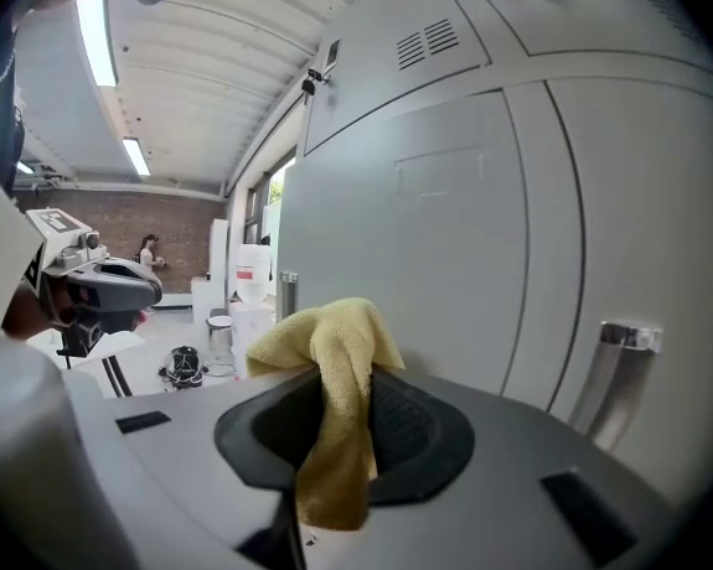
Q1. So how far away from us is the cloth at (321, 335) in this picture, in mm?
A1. 99 millimetres.

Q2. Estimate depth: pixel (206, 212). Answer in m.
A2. Roughly 3.413 metres.

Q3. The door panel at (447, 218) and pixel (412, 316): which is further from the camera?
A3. I think pixel (412, 316).

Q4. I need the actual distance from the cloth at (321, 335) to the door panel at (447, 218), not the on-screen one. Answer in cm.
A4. About 10.4 centimetres, straight-line.

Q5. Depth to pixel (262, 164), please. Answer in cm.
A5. That's 221.4 centimetres.

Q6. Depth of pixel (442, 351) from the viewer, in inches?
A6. Pixel (442, 351) sits about 4.5 inches away.

